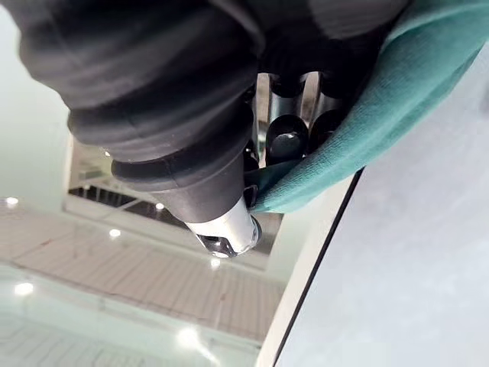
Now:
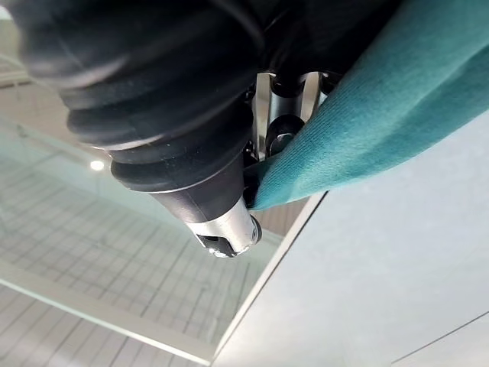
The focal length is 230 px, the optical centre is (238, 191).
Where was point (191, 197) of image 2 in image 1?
on the gripper
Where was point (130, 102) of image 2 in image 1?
on the gripper
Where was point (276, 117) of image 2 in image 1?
on the gripper
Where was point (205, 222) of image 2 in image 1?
on the gripper
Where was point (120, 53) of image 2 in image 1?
on the gripper
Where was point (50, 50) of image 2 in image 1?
on the gripper
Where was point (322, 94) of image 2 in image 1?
on the gripper
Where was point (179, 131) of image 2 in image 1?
on the gripper
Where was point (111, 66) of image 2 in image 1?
on the gripper
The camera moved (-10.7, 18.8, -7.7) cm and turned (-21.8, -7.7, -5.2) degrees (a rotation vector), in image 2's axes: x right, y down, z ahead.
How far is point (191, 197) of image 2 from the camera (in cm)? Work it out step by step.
Same point in image 1: it moves with the camera, so can't triangulate
Depth by eye ≈ 5.8 cm
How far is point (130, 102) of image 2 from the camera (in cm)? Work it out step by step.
Same point in image 1: it moves with the camera, so can't triangulate
Depth by eye ≈ 4.2 cm
